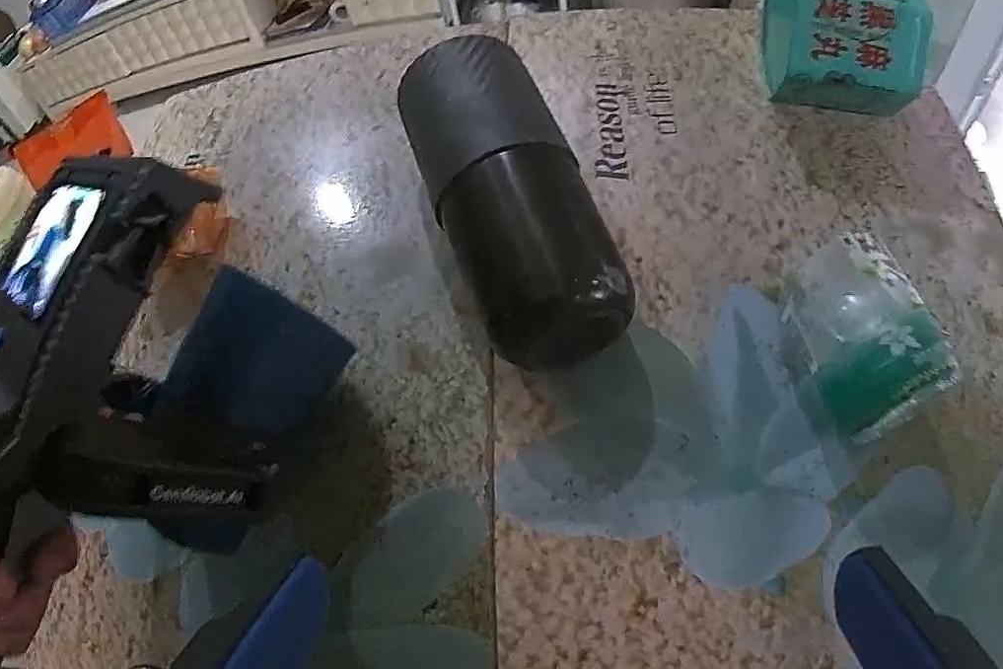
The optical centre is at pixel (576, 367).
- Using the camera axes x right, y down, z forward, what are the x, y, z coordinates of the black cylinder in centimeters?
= (-3.0, -7.0, 24.7)
